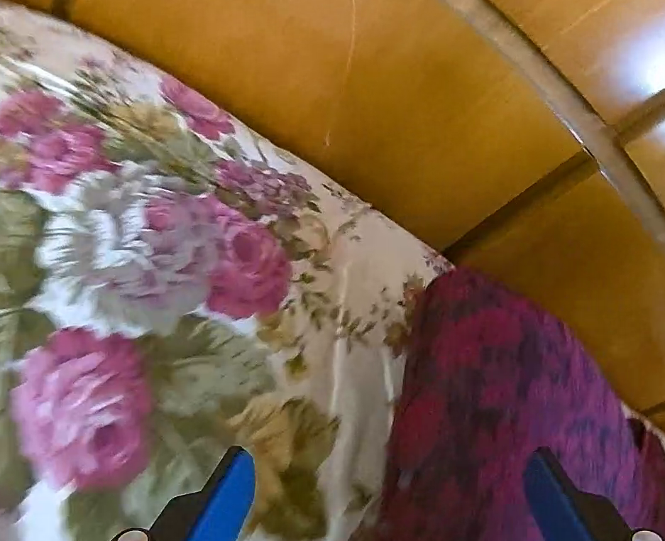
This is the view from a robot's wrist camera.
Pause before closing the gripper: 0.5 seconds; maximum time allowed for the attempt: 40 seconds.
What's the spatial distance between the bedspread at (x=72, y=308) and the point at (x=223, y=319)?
6.2 cm
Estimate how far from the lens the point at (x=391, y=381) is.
21.1 cm
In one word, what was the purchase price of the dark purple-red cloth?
Unknown
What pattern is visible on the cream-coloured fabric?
It bears a pattern of pink and white flowers with green leaves.
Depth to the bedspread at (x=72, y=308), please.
14.0 cm
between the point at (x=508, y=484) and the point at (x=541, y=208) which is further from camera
the point at (x=541, y=208)
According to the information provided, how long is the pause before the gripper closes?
0.5 seconds
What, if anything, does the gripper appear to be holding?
The gripper does not appear to be holding anything.
